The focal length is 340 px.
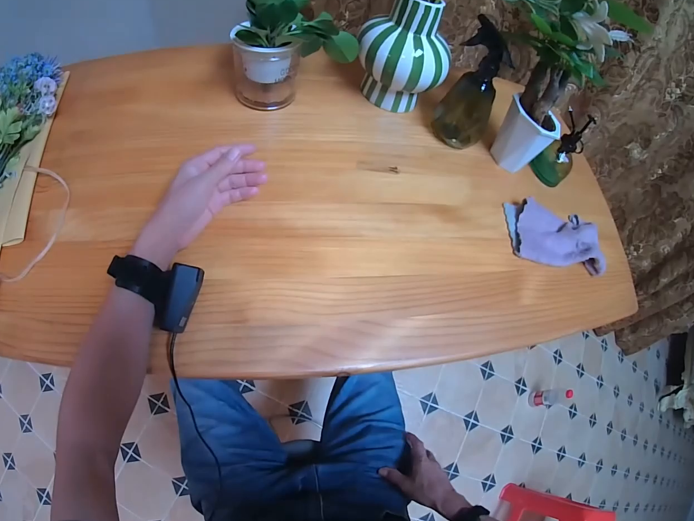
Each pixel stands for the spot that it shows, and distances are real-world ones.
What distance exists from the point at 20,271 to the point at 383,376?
0.641 metres

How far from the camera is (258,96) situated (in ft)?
1.524

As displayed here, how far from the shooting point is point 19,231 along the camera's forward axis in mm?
296

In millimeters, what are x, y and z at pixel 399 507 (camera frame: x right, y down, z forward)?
(103, 373, 423)

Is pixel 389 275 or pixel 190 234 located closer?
pixel 190 234

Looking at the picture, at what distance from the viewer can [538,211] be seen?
488 millimetres

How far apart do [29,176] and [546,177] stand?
0.864 metres

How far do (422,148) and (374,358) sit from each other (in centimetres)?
32.8

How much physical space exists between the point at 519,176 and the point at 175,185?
0.544 meters

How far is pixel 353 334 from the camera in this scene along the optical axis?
1.217ft

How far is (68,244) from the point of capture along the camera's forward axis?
31.2 cm

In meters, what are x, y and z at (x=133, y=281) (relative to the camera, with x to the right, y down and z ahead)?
(-0.204, 0.022, 0.284)

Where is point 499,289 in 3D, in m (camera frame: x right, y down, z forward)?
(0.216, 0.040, 0.446)

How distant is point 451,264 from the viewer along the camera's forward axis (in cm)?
43.7

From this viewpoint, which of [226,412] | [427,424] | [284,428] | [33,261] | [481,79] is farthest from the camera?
[427,424]

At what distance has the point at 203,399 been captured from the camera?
1.763 feet

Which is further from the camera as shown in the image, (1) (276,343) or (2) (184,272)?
(1) (276,343)

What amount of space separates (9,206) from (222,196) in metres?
0.328

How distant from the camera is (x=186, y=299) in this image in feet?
1.013

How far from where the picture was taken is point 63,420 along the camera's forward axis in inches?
7.97

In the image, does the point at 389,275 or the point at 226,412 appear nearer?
the point at 389,275

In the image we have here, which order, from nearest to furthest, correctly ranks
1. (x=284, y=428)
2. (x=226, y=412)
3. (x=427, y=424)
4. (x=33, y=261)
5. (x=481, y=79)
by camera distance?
(x=33, y=261), (x=481, y=79), (x=226, y=412), (x=284, y=428), (x=427, y=424)

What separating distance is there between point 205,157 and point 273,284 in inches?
6.38
